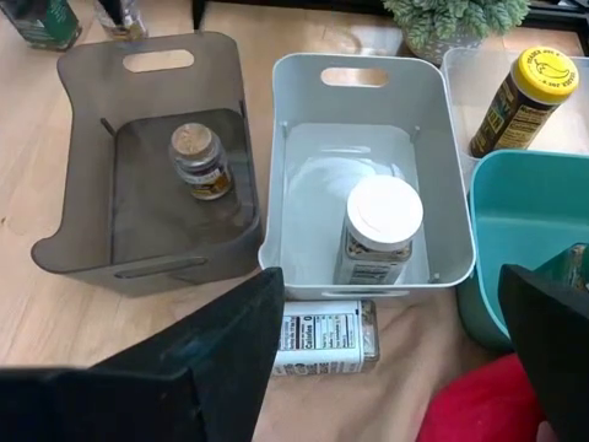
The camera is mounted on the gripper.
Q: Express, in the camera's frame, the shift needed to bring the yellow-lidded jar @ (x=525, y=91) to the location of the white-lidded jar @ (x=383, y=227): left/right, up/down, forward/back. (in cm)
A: left by 11.5 centimetres, down by 10.3 centimetres, back by 7.4 centimetres
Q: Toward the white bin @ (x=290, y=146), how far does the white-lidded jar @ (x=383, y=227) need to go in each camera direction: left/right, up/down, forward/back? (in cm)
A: left by 7.6 centimetres, up by 7.4 centimetres, forward by 14.9 centimetres
